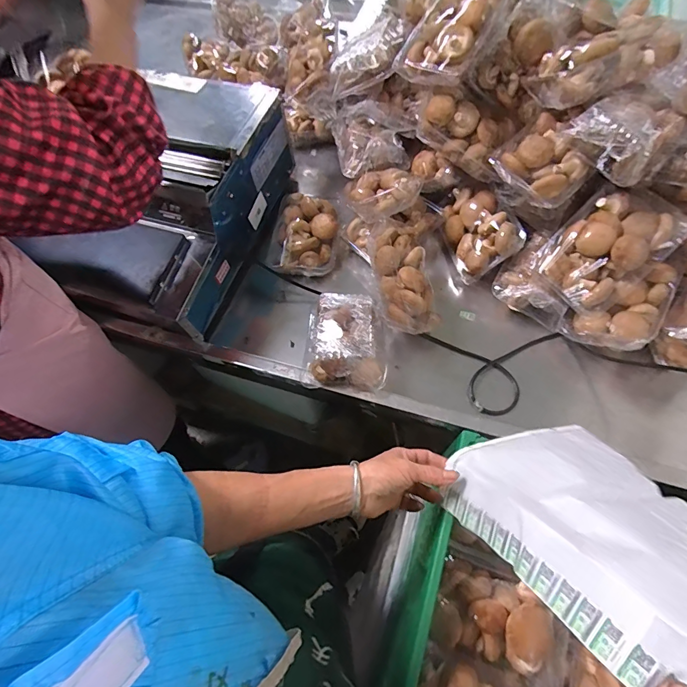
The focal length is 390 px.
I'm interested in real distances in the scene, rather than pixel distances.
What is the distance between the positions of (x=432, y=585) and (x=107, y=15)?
84.1 cm

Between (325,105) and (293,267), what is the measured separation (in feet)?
1.104

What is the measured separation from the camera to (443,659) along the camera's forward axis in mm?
486

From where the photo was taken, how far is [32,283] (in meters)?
0.550

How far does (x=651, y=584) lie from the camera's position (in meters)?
0.288

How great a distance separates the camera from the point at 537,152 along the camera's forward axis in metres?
0.548

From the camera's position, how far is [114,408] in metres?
0.666

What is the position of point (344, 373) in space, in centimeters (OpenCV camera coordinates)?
(0.2, 4.2, 54.0)

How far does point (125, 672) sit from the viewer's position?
15.7cm

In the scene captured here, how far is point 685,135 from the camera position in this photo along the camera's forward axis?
0.510 metres

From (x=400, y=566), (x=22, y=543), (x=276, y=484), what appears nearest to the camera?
(x=22, y=543)

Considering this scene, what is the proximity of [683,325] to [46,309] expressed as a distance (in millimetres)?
858

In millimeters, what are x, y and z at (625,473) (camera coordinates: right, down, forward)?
(333, 153, 461)

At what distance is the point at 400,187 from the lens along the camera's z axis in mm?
609

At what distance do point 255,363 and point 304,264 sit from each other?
0.191 metres

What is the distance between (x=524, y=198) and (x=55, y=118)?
1.989 feet

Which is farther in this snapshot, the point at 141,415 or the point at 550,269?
the point at 141,415

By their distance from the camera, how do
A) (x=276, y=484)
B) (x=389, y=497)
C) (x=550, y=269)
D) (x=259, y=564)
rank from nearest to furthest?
(x=276, y=484), (x=389, y=497), (x=259, y=564), (x=550, y=269)

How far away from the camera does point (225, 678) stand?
7.96 inches

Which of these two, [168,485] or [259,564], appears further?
[259,564]

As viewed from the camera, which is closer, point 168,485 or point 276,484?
point 168,485

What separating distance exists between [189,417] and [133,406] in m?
0.508

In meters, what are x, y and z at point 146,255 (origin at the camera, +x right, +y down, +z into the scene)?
(-0.321, -0.143, 0.636)
